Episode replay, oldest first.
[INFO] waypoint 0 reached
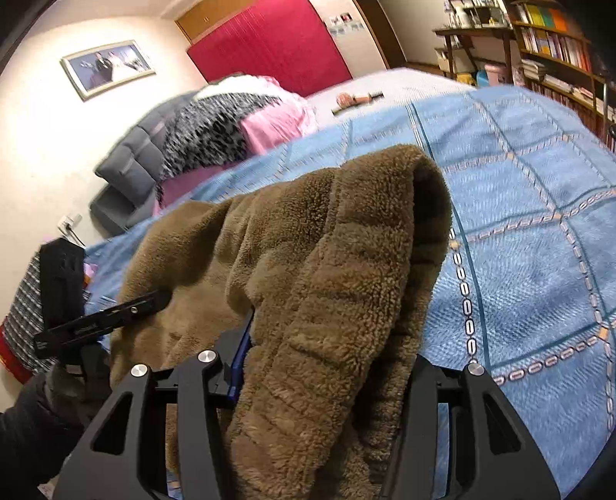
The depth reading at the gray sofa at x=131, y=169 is 43.8 inches.
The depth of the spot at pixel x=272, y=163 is 17.8 inches.
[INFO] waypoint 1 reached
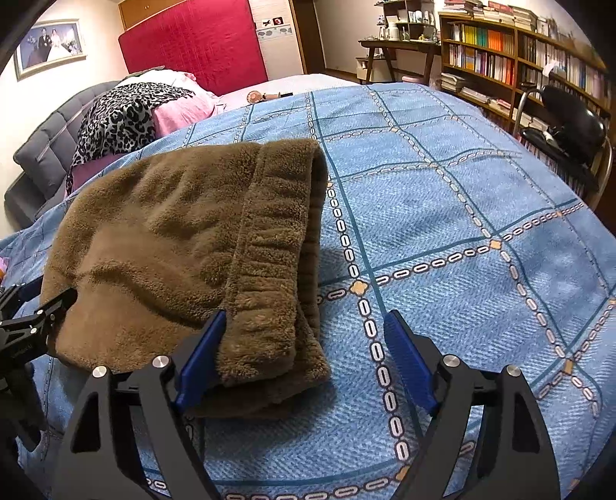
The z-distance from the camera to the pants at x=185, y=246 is 5.1 inches.
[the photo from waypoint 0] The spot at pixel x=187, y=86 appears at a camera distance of 86.0 inches.
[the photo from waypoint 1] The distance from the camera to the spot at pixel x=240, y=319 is 3.9 inches.
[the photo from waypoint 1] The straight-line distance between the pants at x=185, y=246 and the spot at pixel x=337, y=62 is 213.7 inches.
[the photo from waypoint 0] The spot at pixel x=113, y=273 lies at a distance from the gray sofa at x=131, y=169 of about 34.9 inches.
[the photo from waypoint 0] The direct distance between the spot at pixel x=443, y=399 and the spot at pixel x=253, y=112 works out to 41.3 inches.
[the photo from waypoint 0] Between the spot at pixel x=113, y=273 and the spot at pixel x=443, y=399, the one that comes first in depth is the spot at pixel x=443, y=399.
